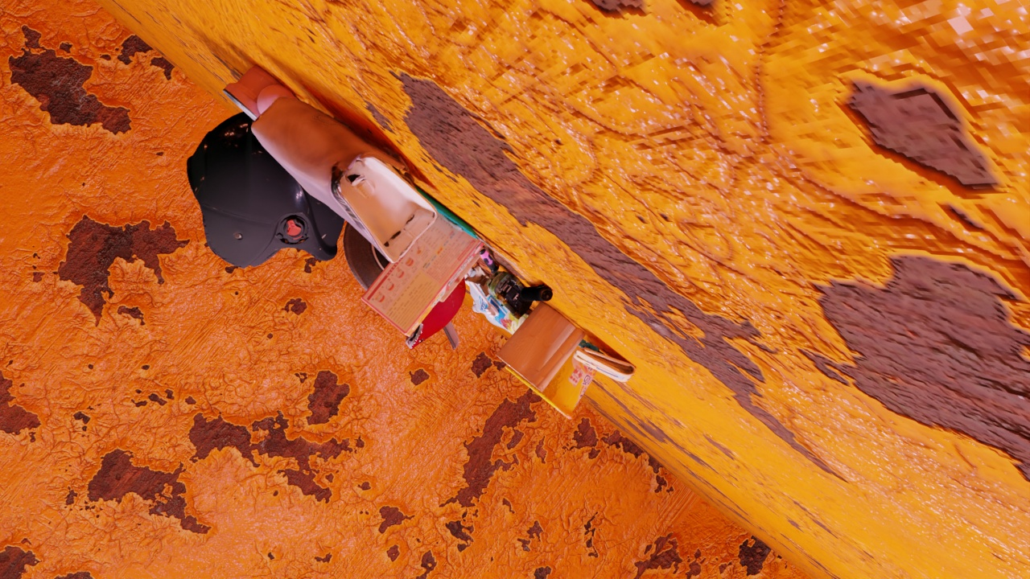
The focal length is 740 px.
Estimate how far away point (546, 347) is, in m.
1.023
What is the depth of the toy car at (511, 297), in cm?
106.4
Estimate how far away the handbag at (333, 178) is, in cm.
85.5
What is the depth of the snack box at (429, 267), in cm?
94.5
